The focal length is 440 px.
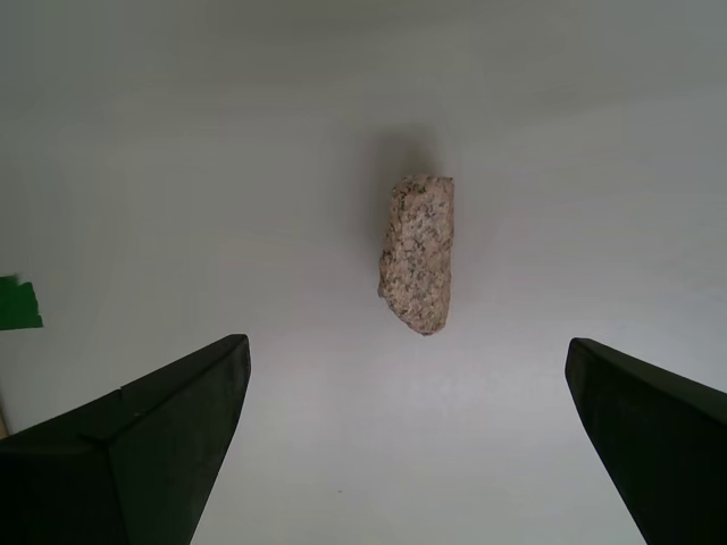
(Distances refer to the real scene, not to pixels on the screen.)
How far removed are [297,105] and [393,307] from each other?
0.090 metres

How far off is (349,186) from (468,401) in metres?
0.117

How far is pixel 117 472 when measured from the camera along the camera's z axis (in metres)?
0.060

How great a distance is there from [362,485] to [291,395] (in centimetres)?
6.3

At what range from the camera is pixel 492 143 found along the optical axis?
0.182 m

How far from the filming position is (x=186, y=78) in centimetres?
17.7

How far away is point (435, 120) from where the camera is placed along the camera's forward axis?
18.0cm

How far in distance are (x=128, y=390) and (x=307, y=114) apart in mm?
136

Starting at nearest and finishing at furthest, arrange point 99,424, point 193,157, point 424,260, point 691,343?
1. point 99,424
2. point 424,260
3. point 193,157
4. point 691,343

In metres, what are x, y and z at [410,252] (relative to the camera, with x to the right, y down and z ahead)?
(0.014, -0.008, 0.158)

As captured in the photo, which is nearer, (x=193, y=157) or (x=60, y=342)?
(x=193, y=157)

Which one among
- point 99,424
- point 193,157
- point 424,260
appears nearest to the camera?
point 99,424

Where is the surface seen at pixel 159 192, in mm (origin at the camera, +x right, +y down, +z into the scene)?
(-90, -35, 189)

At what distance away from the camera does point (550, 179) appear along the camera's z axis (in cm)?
18.6

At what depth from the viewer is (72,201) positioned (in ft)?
0.626

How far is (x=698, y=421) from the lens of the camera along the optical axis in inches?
2.74

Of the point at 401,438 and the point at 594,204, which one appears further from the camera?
the point at 401,438

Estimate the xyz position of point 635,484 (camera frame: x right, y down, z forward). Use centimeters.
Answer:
(5.0, 4.0, 8.4)

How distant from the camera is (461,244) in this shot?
194mm

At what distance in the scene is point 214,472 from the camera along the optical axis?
3.50 inches

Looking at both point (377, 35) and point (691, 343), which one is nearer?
point (377, 35)

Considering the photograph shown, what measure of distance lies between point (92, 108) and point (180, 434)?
0.533 feet

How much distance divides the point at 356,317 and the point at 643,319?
5.20 inches
